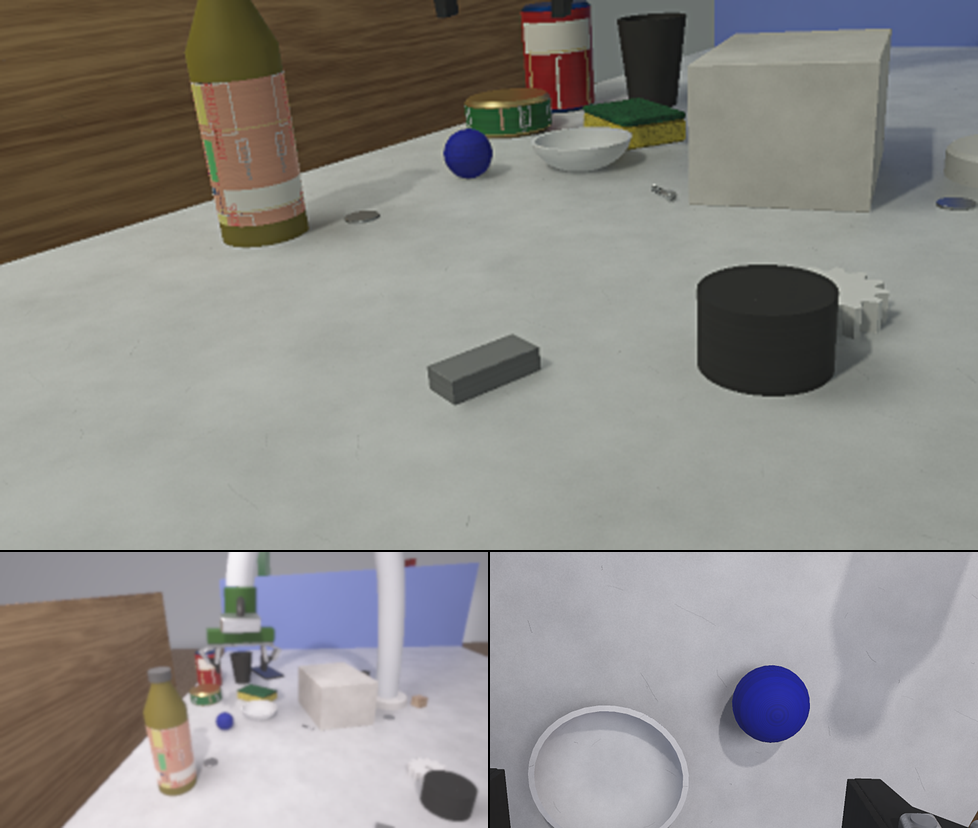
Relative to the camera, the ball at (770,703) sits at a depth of 18.2 cm.
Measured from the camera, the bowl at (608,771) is 22.2 cm away.
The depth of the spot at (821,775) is 23.7 cm.
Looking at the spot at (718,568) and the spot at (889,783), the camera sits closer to the spot at (718,568).
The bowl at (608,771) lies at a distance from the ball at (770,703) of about 10.5 cm.
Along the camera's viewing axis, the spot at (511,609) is 20.1 cm out.
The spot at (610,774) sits 22.3 cm from the camera.
